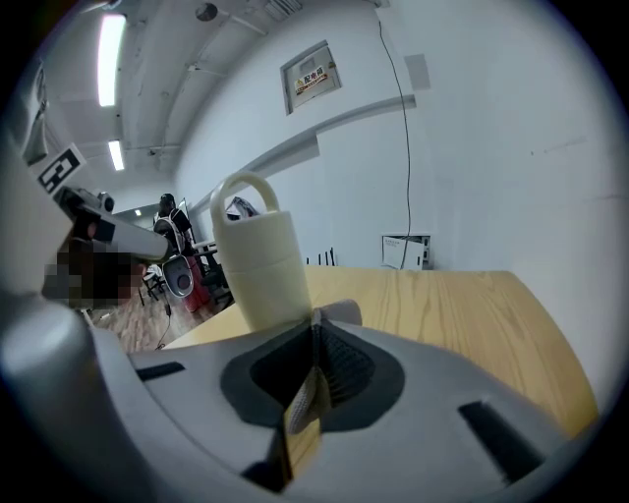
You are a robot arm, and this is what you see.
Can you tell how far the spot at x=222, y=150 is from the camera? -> It's about 1.422 metres away.
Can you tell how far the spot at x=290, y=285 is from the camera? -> It's about 0.094 metres away.
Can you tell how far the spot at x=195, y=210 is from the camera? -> It's about 2.713 metres away.
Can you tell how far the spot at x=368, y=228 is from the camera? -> It's about 0.913 metres away.
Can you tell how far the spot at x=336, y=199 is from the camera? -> It's about 0.967 metres away.
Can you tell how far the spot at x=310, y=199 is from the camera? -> It's about 1.173 metres away.
